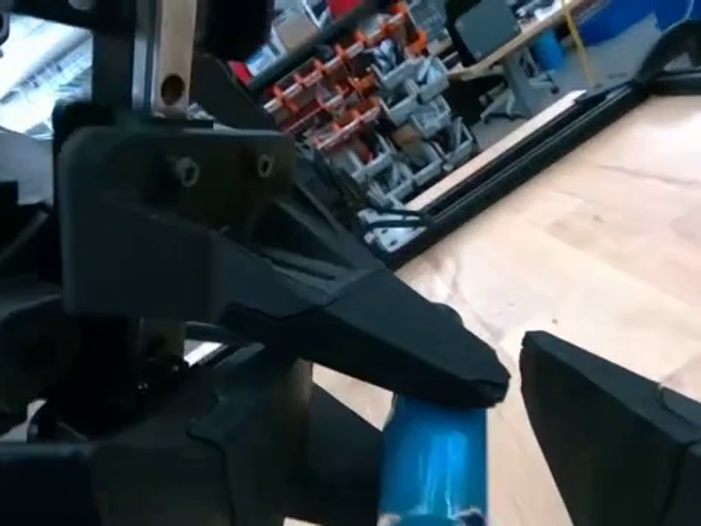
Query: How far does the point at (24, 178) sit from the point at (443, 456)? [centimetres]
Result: 10.2 centimetres
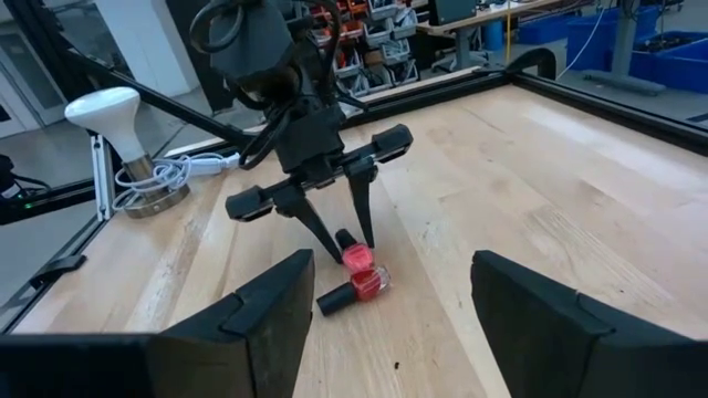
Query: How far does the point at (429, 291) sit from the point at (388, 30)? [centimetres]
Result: 204.0 centimetres
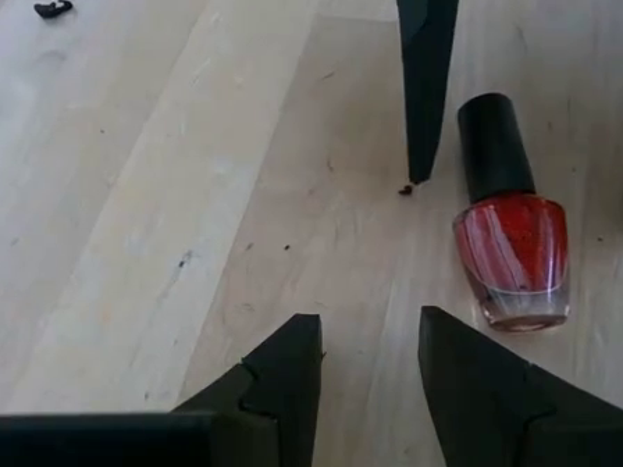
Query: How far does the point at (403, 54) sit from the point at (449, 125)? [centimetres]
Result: 3.9 centimetres
